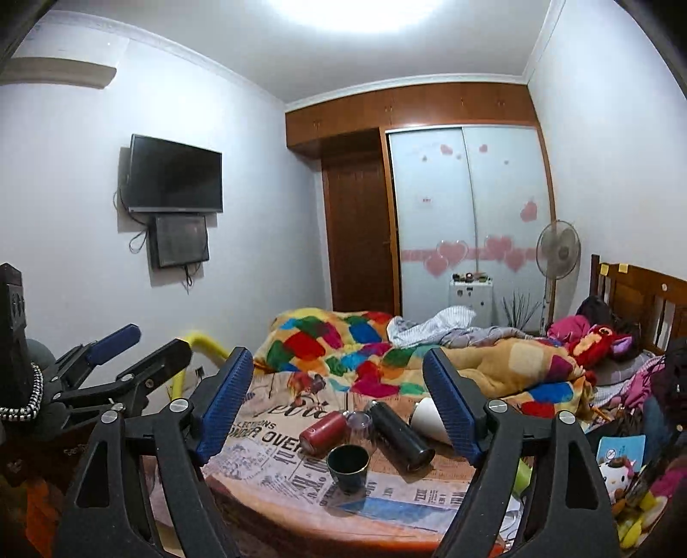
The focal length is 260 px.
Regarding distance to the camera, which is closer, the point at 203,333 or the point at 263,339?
the point at 203,333

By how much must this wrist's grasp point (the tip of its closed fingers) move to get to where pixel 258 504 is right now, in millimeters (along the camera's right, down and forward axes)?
(-144, 376, 224)

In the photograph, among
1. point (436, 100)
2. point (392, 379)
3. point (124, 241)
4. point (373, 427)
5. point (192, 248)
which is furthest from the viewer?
point (436, 100)

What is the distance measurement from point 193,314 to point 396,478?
1520mm

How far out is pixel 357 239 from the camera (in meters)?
3.137

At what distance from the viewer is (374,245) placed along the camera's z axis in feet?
10.060

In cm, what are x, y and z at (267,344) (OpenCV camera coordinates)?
(-31.6, 28.2, 119.3)

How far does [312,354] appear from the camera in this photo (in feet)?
3.479

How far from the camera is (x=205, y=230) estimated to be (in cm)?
152.4

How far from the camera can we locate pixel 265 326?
2241mm

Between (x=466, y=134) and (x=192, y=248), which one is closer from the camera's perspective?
(x=192, y=248)

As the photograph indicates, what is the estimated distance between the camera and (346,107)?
2.232m

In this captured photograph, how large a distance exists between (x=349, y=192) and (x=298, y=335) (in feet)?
7.731

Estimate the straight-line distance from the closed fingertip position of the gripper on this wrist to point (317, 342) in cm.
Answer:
102.6

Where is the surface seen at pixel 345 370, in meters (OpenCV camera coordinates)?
(0.043, 0.358, 1.067)

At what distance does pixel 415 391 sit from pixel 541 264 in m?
1.442

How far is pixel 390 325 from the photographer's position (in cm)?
134.2

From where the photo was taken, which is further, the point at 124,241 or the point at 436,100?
the point at 436,100

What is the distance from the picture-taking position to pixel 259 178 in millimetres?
2145

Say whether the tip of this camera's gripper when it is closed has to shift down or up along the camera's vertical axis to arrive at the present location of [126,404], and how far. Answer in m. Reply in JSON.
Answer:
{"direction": "down", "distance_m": 0.019}

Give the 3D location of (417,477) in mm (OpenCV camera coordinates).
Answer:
(157, 368, 389)

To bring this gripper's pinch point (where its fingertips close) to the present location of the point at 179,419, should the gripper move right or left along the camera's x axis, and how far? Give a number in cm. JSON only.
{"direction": "left", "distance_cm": 4.7}

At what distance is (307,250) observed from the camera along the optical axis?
301.1 centimetres

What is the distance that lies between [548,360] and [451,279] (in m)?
1.642

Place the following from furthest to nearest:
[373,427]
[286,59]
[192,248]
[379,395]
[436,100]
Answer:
[436,100]
[286,59]
[192,248]
[379,395]
[373,427]

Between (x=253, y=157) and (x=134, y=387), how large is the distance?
234.6 centimetres

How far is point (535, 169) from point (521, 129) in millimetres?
395
